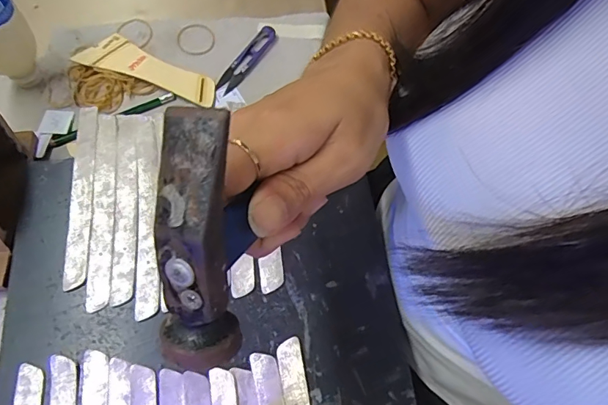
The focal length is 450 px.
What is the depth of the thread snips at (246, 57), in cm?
50.1
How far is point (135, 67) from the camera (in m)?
0.486
